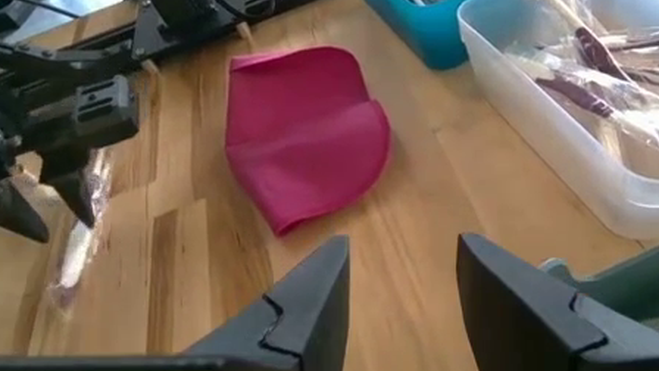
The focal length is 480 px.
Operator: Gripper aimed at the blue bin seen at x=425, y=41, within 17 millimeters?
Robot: no
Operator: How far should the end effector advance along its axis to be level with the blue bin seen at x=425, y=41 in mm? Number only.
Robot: 285
